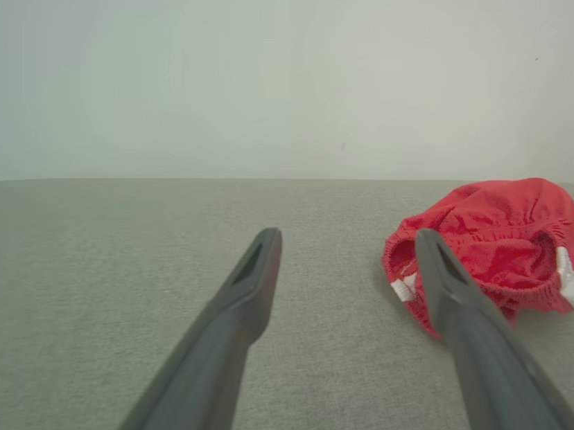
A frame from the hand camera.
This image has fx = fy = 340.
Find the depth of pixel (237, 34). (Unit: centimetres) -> 54.5 cm
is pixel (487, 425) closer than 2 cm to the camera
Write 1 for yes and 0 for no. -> 0
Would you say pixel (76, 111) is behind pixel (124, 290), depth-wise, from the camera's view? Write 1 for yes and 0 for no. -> 1
